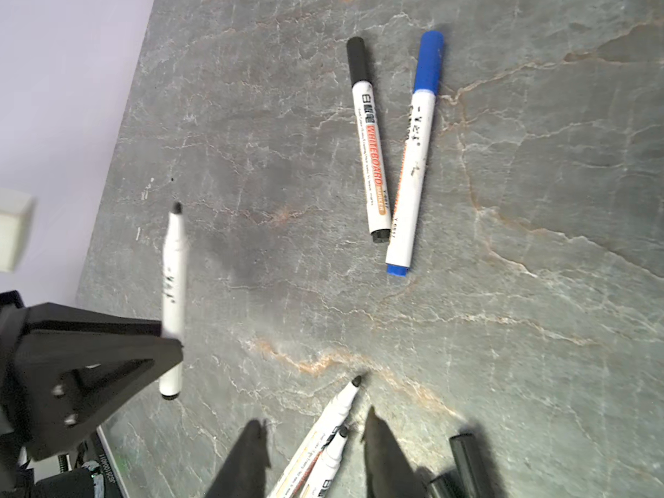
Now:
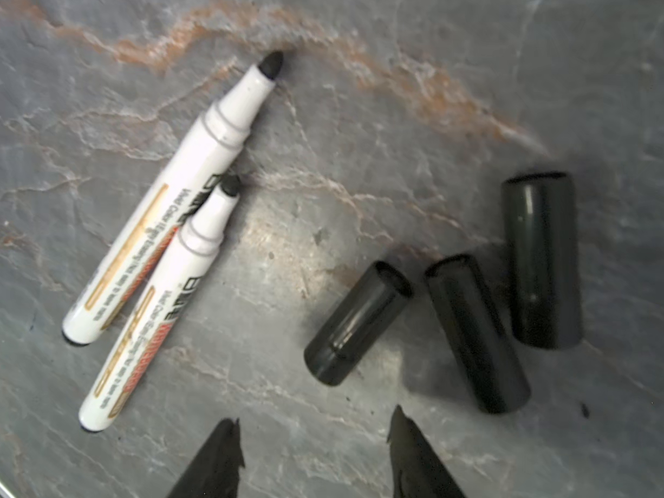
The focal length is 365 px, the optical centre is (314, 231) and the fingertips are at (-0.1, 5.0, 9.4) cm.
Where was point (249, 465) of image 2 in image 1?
out of view
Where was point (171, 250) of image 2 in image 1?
[317, 464]
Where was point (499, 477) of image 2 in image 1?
out of view
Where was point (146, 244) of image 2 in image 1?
[307, 460]
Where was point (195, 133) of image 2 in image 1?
[328, 408]
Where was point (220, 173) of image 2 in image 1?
[339, 425]
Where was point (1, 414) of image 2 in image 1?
out of view
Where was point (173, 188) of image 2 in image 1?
[319, 433]
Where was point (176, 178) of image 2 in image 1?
[320, 428]
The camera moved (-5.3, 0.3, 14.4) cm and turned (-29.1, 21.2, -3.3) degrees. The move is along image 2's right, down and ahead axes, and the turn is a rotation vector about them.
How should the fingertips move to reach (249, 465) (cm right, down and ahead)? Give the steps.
Match in image 1: out of view, so can't triangulate
Depth ≈ 13.9 cm
Right of the camera ≈ -2.5 cm
Down from the camera ≈ 8.4 cm
From the fingertips = (right, down, depth) − fingertips = (-2.5, 8.4, 13.9) − (-0.1, 5.0, 9.4) = (-2.4, 3.4, 4.5) cm
Between the fingers? no
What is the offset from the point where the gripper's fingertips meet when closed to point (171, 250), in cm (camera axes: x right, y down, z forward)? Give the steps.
Match in image 1: (317, 464)
Lens distortion: small
Without the rotation = (317, 464) rotated by (29.1, -21.2, 3.3) degrees = (177, 255)
Shift in x = 177 − 171 = 6 px, too small to triangulate
Depth ≈ 11.0 cm
Right of the camera = (x − centre x) × depth / focal length = (171 − 314) × 11.0 / 365 = -4.3 cm
Down from the camera = (y − centre y) × depth / focal length = (250 − 231) × 11.0 / 365 = 0.6 cm
From the fingertips = (right, down, depth) − fingertips = (-4.3, 0.6, 11.0) − (-0.1, 5.0, 9.4) = (-4.2, -4.4, 1.6) cm
Between the fingers? no
